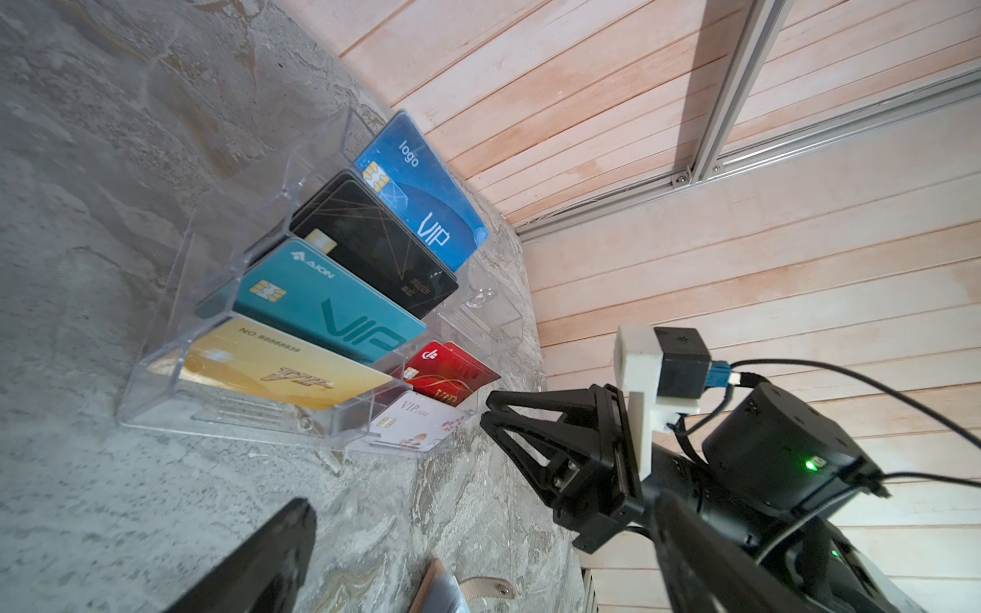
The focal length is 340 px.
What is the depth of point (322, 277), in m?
0.141
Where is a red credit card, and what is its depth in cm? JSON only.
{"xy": [441, 373], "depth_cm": 22.6}
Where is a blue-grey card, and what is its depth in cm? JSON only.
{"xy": [403, 171], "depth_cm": 15.5}
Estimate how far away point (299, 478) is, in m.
0.188
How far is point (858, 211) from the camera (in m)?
0.623
